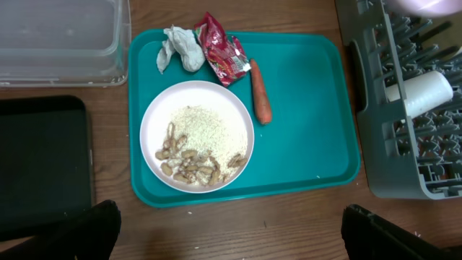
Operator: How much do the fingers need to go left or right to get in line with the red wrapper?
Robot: Left 0.6 inches.
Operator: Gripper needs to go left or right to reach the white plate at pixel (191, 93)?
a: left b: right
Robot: a
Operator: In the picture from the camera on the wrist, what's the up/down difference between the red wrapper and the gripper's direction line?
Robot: Up 0.5 inches.
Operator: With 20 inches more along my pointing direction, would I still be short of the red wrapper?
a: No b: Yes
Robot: a
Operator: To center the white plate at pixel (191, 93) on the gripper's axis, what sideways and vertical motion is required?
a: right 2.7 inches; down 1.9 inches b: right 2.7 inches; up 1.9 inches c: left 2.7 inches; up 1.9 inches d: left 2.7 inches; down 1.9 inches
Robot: d
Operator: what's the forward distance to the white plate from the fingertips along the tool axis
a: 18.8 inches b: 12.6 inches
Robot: b
